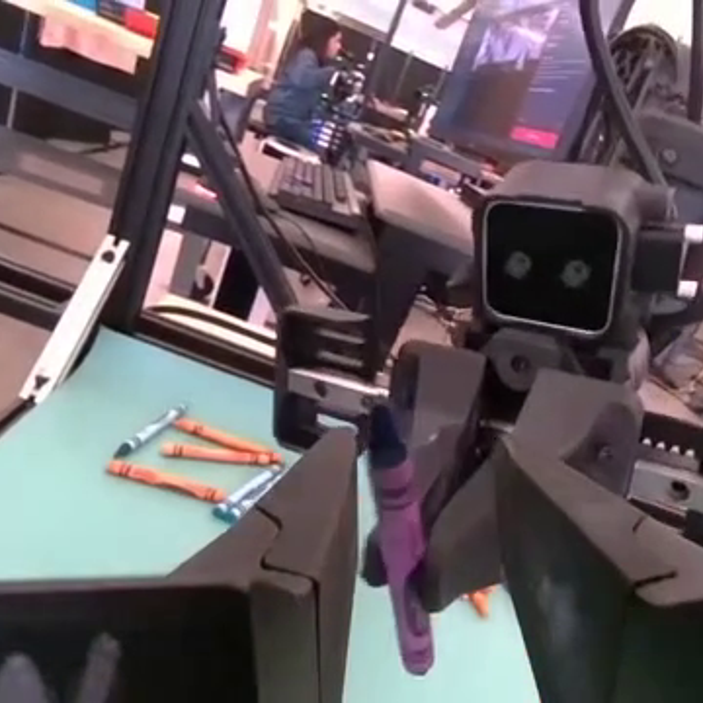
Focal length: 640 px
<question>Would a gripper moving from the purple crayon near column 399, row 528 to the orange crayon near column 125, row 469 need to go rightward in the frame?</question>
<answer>No.</answer>
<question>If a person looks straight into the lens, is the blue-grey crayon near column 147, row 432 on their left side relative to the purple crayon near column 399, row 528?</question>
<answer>No.</answer>
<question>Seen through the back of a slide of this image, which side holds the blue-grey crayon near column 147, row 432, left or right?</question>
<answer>Right.</answer>
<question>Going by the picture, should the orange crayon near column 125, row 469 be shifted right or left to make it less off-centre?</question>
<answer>Right.</answer>
